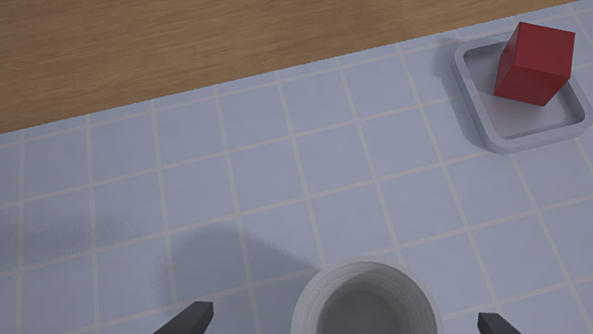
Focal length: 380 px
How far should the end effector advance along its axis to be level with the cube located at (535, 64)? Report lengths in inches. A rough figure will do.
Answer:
Close to 7 in.
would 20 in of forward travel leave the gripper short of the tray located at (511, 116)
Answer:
No.
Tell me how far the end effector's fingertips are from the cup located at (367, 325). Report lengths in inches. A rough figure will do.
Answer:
The gap is 6 in.
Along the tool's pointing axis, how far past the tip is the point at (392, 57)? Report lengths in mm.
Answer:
The point at (392, 57) is 244 mm ahead.
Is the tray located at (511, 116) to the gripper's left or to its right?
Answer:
Confirmed: right.
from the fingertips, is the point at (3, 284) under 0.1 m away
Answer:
No.
